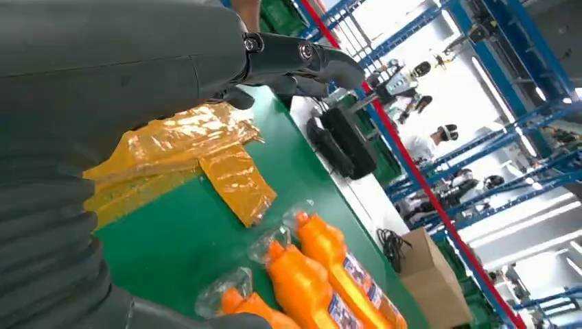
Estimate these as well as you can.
1. Can you tell if the point at (200, 114) is more than 1100 millimetres away from the camera?
no
